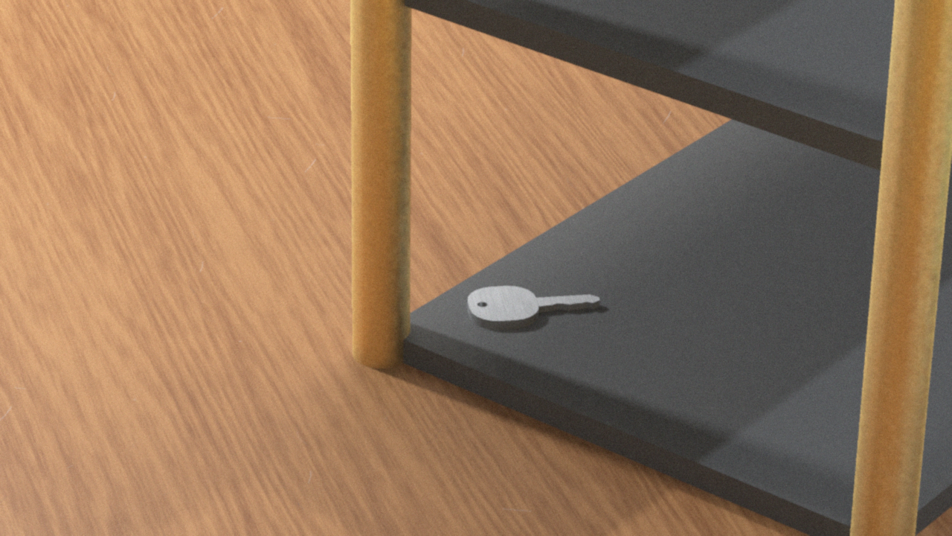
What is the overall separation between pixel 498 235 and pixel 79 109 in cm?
21.1

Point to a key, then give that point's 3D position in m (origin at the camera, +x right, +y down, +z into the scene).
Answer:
(518, 306), at (0.016, 0.014, 1.213)

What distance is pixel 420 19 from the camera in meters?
1.473

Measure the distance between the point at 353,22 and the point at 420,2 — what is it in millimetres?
27

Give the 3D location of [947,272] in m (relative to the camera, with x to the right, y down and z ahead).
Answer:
(0.184, 0.002, 1.249)

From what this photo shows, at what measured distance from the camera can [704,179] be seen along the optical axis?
1315 mm

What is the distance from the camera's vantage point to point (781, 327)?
3.970ft

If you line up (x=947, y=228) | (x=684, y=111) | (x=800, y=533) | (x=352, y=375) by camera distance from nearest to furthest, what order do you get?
(x=800, y=533) < (x=352, y=375) < (x=947, y=228) < (x=684, y=111)

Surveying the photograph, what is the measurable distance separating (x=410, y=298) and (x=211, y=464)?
107 mm

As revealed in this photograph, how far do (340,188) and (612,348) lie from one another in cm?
18.0

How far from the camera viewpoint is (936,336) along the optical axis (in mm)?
1206

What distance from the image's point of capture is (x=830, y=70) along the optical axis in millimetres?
1067

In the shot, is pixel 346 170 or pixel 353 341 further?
pixel 346 170

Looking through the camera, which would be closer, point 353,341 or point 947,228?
point 353,341

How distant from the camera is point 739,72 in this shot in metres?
1.064

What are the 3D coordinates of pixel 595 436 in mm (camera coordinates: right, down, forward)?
(43, 61, 1153)

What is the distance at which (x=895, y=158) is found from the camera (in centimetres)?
100.7

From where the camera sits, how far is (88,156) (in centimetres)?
134.8
